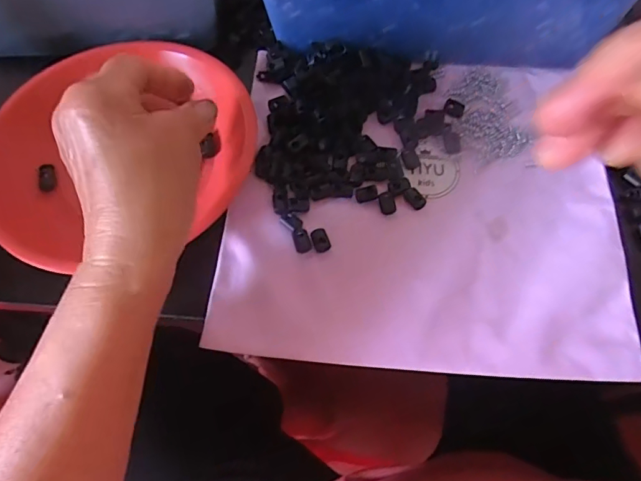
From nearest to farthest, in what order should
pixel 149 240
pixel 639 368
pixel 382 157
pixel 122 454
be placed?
1. pixel 149 240
2. pixel 122 454
3. pixel 639 368
4. pixel 382 157

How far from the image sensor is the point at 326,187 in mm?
336

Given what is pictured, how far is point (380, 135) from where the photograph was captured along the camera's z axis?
359mm

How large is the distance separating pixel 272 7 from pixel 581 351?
0.31m

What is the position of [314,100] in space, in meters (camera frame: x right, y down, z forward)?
(-0.004, -0.104, 0.356)

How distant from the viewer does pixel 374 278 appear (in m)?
0.31

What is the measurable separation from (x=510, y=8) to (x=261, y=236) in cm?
23.0

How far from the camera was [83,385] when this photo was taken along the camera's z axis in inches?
8.41

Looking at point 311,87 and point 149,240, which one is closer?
point 149,240

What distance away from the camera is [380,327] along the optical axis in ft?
0.98

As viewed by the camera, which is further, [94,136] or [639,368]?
[639,368]

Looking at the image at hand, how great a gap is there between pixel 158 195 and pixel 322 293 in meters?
0.13

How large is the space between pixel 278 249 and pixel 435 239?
10.7 centimetres

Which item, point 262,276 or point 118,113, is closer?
point 118,113

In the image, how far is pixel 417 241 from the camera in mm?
324

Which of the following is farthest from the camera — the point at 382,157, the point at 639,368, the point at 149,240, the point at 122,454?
the point at 382,157

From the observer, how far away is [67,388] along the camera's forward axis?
0.21 meters

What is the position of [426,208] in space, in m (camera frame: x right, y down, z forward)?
(0.074, -0.022, 0.332)

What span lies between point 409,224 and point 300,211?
0.248 feet

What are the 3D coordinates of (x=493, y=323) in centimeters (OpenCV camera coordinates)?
(10.8, 5.2, 29.7)

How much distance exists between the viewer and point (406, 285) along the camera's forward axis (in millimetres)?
310

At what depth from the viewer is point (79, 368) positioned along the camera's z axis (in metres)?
0.21

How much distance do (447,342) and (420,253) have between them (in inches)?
2.44
